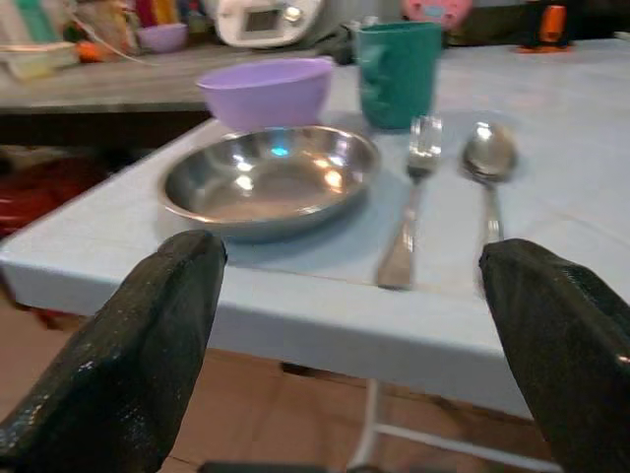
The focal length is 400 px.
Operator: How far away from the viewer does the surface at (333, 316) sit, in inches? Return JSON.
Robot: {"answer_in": 7.5}
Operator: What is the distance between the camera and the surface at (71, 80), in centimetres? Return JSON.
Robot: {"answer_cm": 90.3}
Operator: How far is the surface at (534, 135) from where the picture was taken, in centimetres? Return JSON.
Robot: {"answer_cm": 35.6}
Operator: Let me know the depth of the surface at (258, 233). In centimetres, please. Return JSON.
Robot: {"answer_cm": 23.1}
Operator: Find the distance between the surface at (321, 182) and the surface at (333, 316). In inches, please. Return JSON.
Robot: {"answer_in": 5.3}
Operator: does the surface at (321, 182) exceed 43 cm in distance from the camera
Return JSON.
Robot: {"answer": false}
